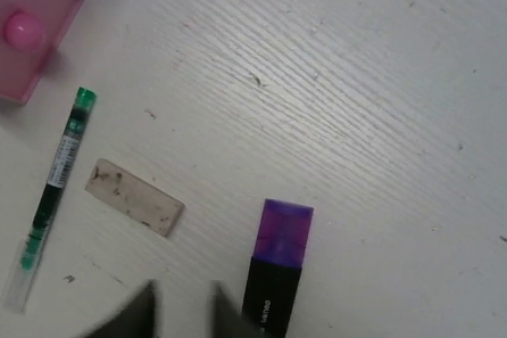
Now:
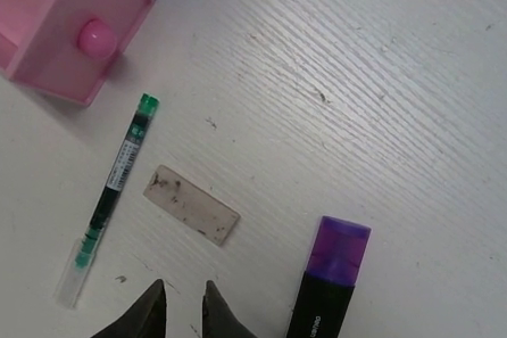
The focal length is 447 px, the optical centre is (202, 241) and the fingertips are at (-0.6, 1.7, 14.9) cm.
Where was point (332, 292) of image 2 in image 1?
[280, 275]
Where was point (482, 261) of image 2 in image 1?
[424, 233]
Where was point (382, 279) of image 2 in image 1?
[329, 258]
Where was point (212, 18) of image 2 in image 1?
[144, 9]
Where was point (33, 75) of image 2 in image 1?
out of view
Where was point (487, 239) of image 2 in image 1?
[427, 211]
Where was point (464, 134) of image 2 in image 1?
[397, 110]
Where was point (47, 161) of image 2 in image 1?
out of view
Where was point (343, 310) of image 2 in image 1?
[293, 292]
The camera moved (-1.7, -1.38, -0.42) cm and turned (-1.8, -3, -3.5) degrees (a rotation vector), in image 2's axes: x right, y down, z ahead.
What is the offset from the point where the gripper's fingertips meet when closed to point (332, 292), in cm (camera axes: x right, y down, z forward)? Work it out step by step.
In image 1: (280, 275)
Lens distortion: small
Without the rotation = (280, 275) rotated by (1.8, 3, 3.5) degrees = (302, 267)
Disparity in x = 302 − 332 = -30 px
Pixels from centre = 302 − 202 = 100 px
Depth = (focal length × move right − pixels from centre × move ahead) ÷ disparity = (447 × (-1.7) − 100 × (-0.42)) ÷ (-30) = (-759.9 − (-42)) ÷ (-30) = -717.9 ÷ (-30) = 23.9 cm
Right of the camera = (x − centre x) × depth ÷ focal length = (332 − 202) × 23.9 ÷ 447 = 7.0 cm
Down from the camera = (y − centre y) × depth ÷ focal length = (292 − 241) × 23.9 ÷ 447 = 2.7 cm
Offset = (right, down, depth) − fingertips = (7.0, 2.7, 23.9) − (-0.6, 1.7, 14.9) = (7.6, 1.0, 9.0) cm
If I closed now, would that point be between the fingertips? no
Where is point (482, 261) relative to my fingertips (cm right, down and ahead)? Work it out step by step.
In image 1: (424, 233)
Lens distortion: small
Without the rotation = (424, 233) rotated by (1.8, 3, 3.5) degrees = (455, 233)
Disparity in y = 233 − 261 = -28 px
Pixels from centre = 233 − 241 = -8 px
Depth = (focal length × move down − pixels from centre × move ahead) ÷ disparity = (447 × (-1.38) − (-8) × (-0.42)) ÷ (-28) = (-616.86 − 3.36) ÷ (-28) = -620.22 ÷ (-28) = 22.2 cm
Right of the camera ≈ 14.1 cm
Down from the camera ≈ 1.0 cm
Offset = (right, down, depth) − fingertips = (14.1, 1.0, 22.2) − (-0.6, 1.7, 14.9) = (14.7, -0.7, 7.3) cm
If I closed now, would that point be between the fingertips? no
